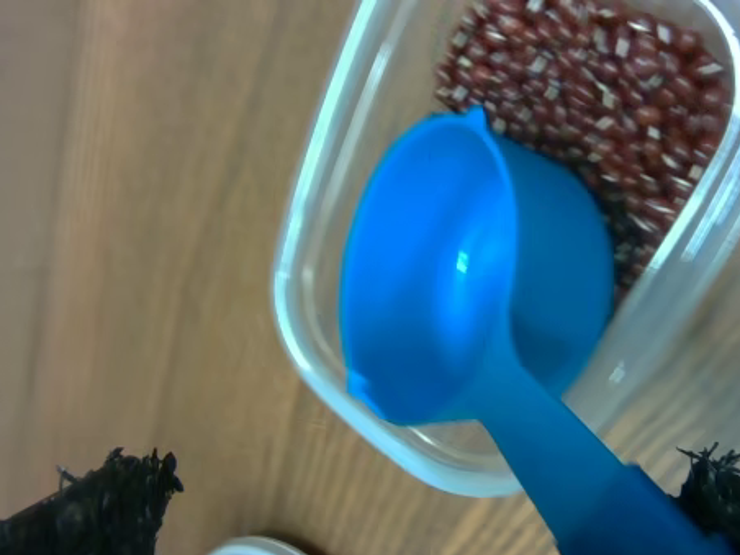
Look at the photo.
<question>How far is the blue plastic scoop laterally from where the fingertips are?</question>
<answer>Right: 17 mm</answer>
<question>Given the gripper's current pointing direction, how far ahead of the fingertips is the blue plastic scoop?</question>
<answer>101 mm</answer>
